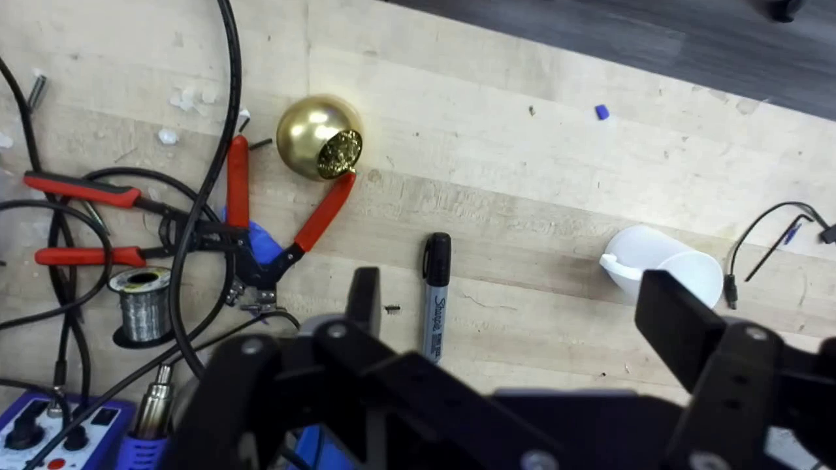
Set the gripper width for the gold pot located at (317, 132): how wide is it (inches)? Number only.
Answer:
2.5
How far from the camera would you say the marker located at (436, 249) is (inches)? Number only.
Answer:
17.6
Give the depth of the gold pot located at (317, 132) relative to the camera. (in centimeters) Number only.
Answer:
35.2
